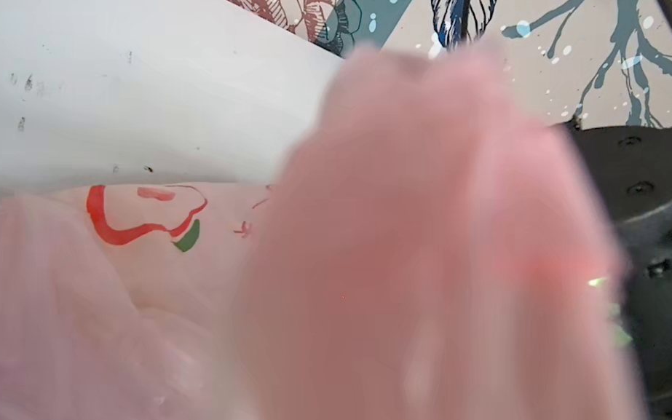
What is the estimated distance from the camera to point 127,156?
368 mm

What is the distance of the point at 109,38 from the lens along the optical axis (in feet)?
1.377

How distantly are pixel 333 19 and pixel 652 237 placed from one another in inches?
21.81

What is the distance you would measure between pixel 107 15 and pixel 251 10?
195 mm

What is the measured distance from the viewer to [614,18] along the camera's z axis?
26.36 inches

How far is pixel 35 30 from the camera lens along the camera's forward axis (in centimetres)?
38.0

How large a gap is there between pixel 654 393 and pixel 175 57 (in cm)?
43.9

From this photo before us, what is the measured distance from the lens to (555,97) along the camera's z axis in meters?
0.768

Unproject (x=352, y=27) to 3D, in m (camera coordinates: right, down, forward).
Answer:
(0.023, -0.223, 0.626)

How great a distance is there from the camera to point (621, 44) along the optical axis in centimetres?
70.5

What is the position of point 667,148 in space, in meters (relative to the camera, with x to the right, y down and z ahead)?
(0.092, -0.016, 0.132)

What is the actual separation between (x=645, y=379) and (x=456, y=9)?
1.917ft

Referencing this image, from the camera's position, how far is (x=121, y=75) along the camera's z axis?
40.7 cm

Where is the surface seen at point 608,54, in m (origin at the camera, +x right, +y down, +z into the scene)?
(0.410, -0.219, 0.716)

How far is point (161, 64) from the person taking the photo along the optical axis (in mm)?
440

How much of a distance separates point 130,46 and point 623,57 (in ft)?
2.256

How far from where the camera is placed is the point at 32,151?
0.328m
